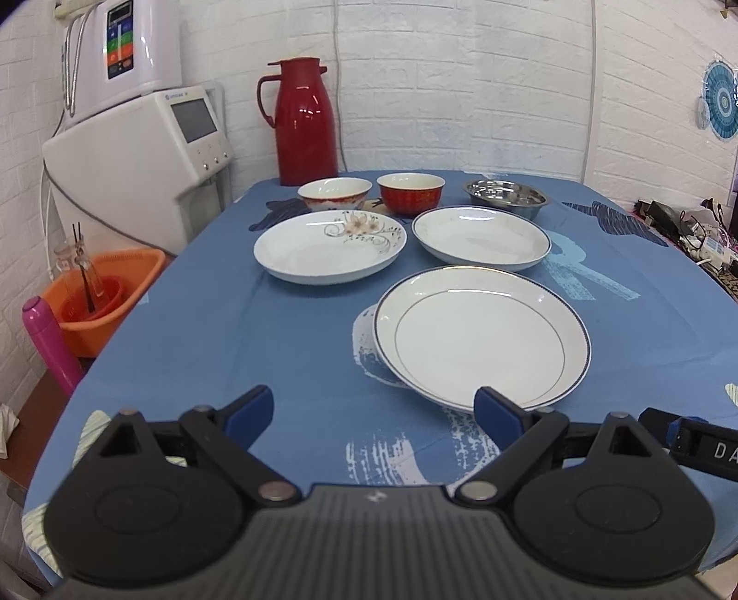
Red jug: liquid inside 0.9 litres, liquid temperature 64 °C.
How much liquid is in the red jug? The red jug holds 0.9 litres of liquid.
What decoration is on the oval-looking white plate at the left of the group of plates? It has a flower with curling, vine-like sprigs near its edge.
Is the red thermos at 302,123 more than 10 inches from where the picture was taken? Yes
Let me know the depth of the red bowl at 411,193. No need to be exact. 19 inches
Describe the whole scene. A table with a blue patterned covering holds three white plates, with bowls and a tall red jug behind them. White machines and an orange basin are on the left, and a cluttered surface is on the right, in front of a white brick wall. Black gripper fingers reach in from the bottom of the view.
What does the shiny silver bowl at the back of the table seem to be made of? Polished metal, probably stainless steel.
